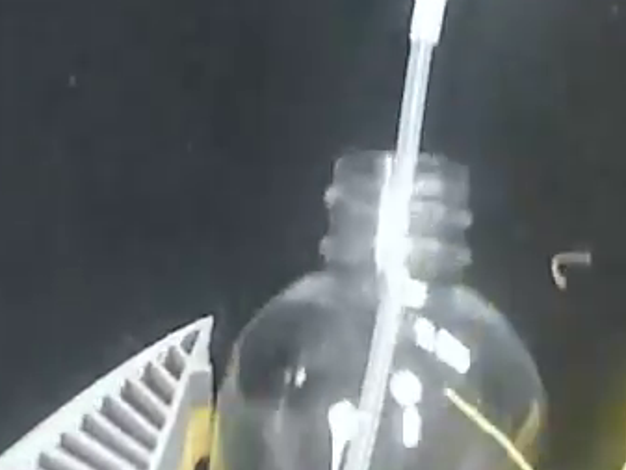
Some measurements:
Query: In this image, which is closer: point (104, 404) or point (192, 12)?
Result: Point (104, 404).
Query: Hey, which is nearer the camera, point (103, 457) or point (6, 246)?
Result: Point (103, 457).
Query: Say the depth of point (288, 39). Measure in m.
Result: Approximately 0.14 m.
Query: From this vantage point, how far off is point (463, 142) in m?
Result: Approximately 0.13 m.
Query: Find the depth of point (556, 80). Measure in m.
Result: Approximately 0.13 m.
